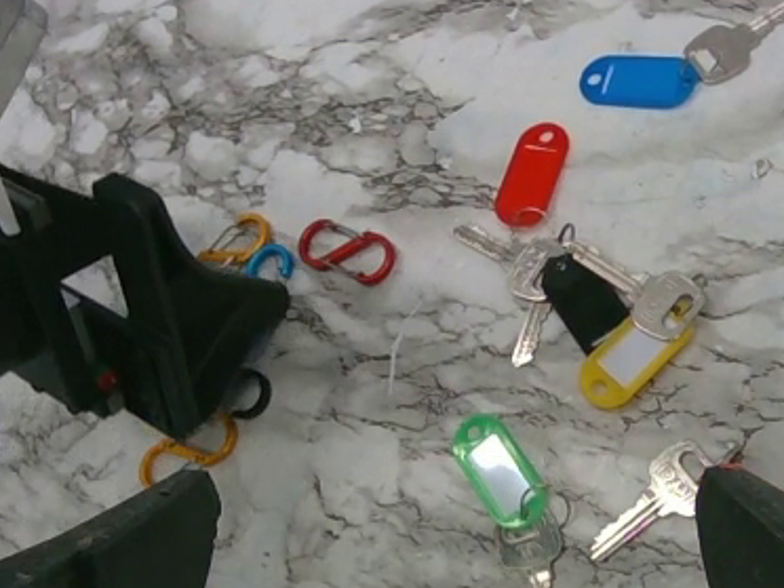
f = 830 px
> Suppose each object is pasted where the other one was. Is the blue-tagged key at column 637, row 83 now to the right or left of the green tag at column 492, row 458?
left
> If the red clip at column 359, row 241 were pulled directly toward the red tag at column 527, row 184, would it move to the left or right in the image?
right
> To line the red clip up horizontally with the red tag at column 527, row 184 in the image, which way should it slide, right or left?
right
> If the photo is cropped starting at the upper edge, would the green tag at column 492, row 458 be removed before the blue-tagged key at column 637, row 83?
no
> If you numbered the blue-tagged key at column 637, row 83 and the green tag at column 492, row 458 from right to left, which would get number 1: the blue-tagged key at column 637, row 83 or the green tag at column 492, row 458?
the blue-tagged key
